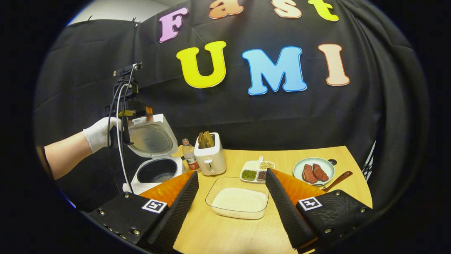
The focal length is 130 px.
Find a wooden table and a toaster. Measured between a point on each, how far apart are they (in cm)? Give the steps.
Wooden table: pixel (325, 153), depth ≈ 57.0 cm
Toaster: pixel (210, 157), depth ≈ 53.6 cm
Difference in the image plane ≈ 60.3 cm
Depth difference = 57.0 - 53.6 = 3.4 cm
Straight-line distance = √(difference in the image plane² + depth difference²) = √(60.3² + 3.4²) = 60.4 cm
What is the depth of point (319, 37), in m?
0.533
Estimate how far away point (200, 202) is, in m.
0.420
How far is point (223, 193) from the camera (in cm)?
45.2
